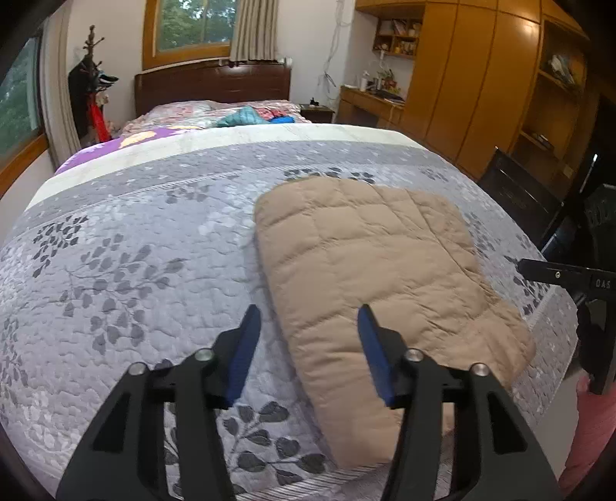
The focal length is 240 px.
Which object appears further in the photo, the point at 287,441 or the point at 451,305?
the point at 451,305

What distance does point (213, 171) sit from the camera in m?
0.427

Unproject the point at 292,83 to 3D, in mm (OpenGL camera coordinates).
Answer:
(-211, 2038, -2292)

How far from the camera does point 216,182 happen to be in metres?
0.402

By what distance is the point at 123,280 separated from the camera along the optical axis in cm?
23.3

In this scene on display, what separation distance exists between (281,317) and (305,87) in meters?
3.011

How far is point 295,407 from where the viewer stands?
0.590 ft

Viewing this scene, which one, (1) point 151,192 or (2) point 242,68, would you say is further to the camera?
(2) point 242,68

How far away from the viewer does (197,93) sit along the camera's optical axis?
193.9 centimetres

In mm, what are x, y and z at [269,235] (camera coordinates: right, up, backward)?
(-45, 20, -260)

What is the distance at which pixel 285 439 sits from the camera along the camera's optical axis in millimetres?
158

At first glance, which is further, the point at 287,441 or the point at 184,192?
the point at 184,192

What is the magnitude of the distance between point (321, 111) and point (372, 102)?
0.616m

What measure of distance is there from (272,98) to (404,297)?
2847mm

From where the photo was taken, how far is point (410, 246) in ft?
0.770

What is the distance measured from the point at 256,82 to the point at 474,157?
90.90 inches

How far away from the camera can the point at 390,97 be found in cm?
208.6

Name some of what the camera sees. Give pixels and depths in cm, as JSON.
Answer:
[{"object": "dark headboard", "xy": [212, 89], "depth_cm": 197.5}, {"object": "grey leaf-patterned quilt", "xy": [135, 270], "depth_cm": 24.7}, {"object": "folded tan puffer jacket", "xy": [377, 285], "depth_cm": 19.9}]
